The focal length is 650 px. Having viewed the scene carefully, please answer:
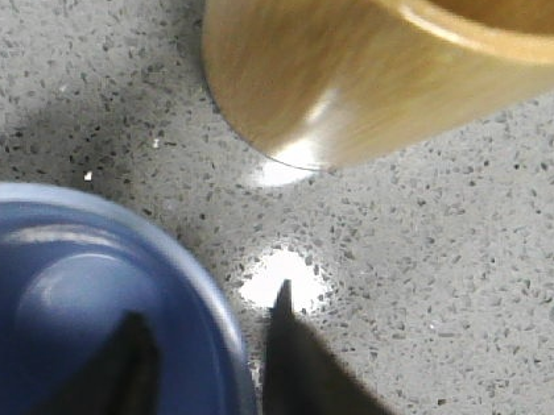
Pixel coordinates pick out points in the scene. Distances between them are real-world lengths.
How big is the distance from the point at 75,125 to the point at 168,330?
0.075 metres

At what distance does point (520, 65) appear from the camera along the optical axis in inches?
3.48

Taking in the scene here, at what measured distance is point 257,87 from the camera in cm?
14.2

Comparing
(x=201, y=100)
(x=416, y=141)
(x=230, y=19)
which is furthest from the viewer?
(x=201, y=100)

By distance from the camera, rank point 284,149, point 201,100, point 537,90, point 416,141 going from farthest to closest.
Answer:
point 201,100 > point 284,149 > point 416,141 > point 537,90

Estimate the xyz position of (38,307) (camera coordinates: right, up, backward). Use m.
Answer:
(-0.069, -0.029, -0.182)

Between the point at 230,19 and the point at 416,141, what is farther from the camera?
the point at 416,141

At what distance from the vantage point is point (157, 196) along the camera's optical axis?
0.206 meters

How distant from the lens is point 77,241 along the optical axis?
17.5cm

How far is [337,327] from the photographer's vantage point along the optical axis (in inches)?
8.44

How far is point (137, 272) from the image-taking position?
186 millimetres

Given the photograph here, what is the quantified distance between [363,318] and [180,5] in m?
0.118

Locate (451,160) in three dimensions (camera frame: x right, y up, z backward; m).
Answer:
(0.058, 0.016, -0.223)

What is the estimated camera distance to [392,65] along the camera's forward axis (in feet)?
0.319

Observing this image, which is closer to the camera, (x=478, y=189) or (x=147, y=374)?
(x=147, y=374)

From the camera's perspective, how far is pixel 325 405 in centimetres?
8.7

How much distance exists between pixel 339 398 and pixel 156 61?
0.148 meters

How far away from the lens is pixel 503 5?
167mm

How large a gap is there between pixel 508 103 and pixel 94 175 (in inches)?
5.20

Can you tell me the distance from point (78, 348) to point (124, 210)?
9.7 centimetres

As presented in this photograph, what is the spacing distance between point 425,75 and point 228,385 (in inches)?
2.41

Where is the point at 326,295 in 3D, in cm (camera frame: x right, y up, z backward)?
(1.6, -2.9, -21.4)

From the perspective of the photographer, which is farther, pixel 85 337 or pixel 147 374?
pixel 85 337
